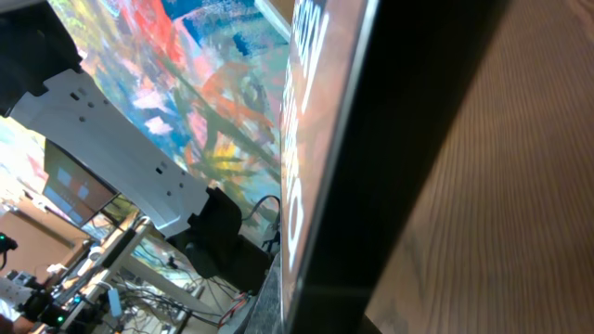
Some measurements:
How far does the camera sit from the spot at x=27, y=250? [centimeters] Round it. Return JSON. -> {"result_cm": 340}
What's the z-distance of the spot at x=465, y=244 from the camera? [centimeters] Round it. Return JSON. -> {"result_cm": 28}
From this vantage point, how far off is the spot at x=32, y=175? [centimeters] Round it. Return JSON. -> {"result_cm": 262}
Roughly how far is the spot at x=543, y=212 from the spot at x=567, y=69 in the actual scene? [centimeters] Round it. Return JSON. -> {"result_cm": 20}
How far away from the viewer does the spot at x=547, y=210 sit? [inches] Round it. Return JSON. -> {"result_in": 10}
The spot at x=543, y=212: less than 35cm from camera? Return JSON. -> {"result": true}
